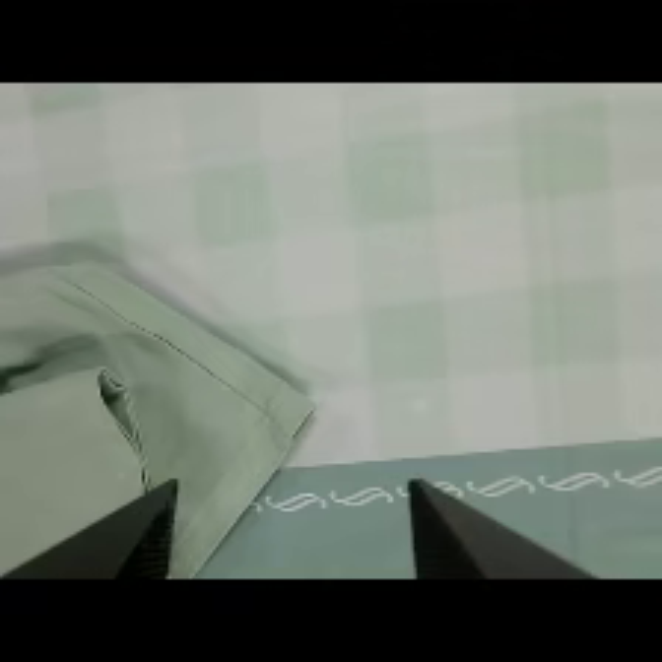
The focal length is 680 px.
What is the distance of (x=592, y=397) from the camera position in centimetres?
33.0

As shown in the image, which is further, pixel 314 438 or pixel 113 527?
pixel 314 438

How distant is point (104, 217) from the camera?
1.163 ft

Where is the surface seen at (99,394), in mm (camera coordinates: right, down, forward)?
(-99, 13, 356)

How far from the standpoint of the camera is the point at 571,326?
32.7cm

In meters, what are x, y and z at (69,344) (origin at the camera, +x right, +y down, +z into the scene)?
(-0.117, -0.013, 0.365)

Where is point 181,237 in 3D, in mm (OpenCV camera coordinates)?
(-54, -68, 350)

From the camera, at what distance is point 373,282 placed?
33.8cm

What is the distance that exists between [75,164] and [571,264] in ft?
0.832

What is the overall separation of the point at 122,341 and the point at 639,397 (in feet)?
0.854

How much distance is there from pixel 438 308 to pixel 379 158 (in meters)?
0.079

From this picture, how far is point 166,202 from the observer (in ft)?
1.142

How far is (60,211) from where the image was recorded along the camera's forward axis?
358mm

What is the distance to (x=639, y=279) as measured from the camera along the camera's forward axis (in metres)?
0.319

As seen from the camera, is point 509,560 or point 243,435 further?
point 243,435

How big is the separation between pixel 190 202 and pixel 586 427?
0.744 feet

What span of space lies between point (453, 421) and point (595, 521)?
0.280 feet

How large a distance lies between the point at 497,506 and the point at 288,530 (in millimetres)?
109

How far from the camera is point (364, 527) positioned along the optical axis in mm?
355

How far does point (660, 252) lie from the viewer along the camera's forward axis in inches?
12.44
